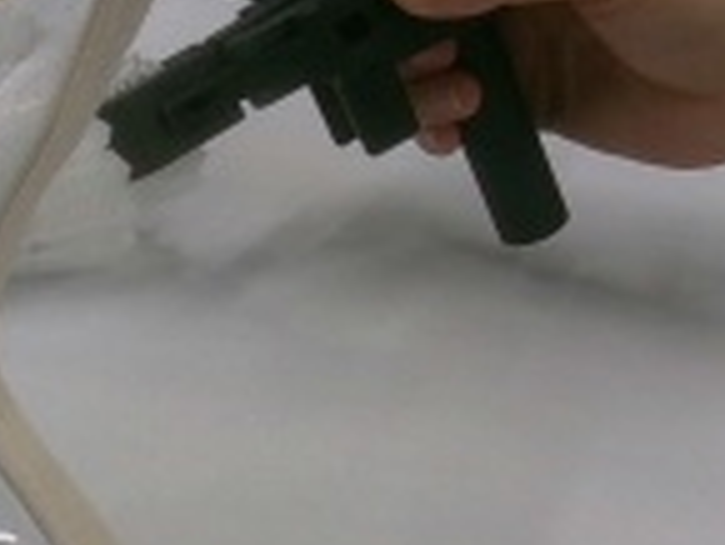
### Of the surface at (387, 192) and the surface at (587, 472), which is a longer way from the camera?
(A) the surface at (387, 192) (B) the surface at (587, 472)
A

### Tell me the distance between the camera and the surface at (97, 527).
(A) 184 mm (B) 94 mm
A

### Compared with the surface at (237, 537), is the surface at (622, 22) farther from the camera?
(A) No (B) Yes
B

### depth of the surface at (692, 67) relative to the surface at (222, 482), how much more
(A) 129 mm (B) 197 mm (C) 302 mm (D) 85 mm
D

